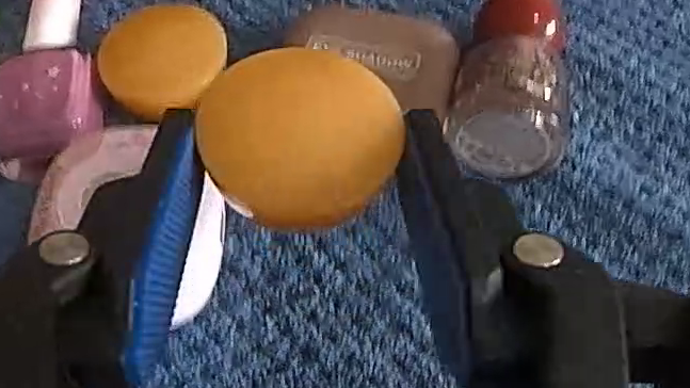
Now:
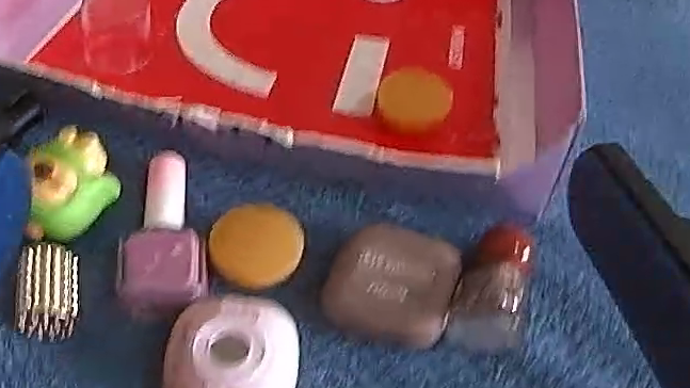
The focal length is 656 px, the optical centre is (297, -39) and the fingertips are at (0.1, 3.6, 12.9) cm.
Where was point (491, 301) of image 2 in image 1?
[506, 87]
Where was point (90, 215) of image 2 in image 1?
out of view
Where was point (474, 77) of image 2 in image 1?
out of view
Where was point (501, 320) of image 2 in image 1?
[528, 115]
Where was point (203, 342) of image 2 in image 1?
[74, 186]
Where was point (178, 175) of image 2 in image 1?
out of view
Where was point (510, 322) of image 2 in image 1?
[543, 119]
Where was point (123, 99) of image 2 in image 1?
out of view
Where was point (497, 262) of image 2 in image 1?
[509, 37]
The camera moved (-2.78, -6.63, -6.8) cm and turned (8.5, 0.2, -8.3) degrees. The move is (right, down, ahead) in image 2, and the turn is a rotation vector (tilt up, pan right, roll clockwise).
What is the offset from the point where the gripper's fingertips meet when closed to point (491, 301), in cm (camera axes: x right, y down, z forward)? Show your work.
Match in image 1: (506, 87)
Lens distortion: too large to triangulate
Depth ≈ 20.9 cm
Right of the camera ≈ 7.1 cm
Down from the camera ≈ 12.4 cm
From the fingertips = (right, down, depth) - fingertips = (7.1, 12.4, 20.9) - (0.1, 3.6, 12.9) = (7.0, 8.8, 8.0) cm
If I closed now, would that point be between the fingertips? no
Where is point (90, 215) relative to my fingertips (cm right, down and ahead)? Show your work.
Match in image 1: out of view, so can't triangulate
Depth ≈ 24.7 cm
Right of the camera ≈ -8.6 cm
Down from the camera ≈ 10.5 cm
From the fingertips = (right, down, depth) - fingertips = (-8.6, 10.5, 24.7) - (0.1, 3.6, 12.9) = (-8.7, 6.9, 11.8) cm
If I closed now, would that point be between the fingertips? no
